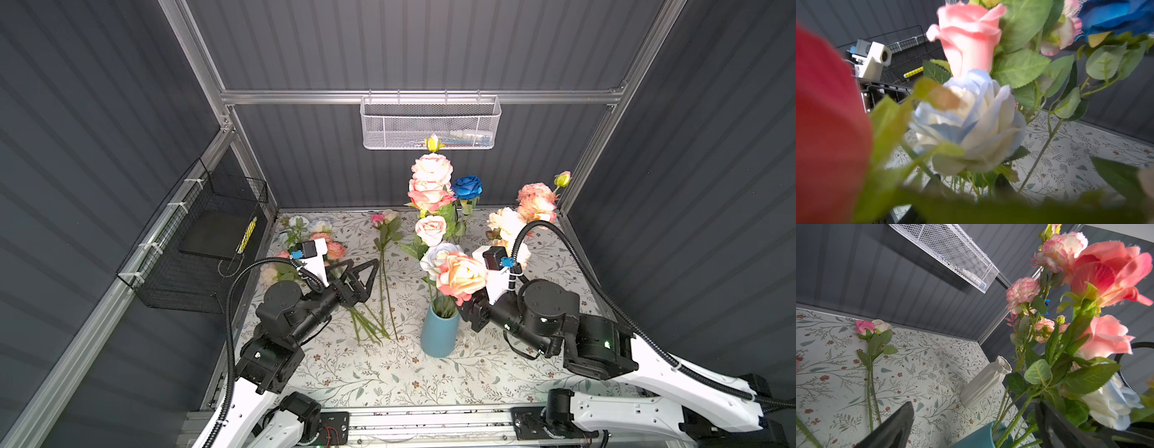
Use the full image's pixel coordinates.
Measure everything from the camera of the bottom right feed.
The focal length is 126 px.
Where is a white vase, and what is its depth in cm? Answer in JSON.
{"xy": [986, 381], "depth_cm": 45.6}
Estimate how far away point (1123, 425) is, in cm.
14.4
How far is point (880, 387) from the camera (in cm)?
37.9
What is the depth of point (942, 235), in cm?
41.8
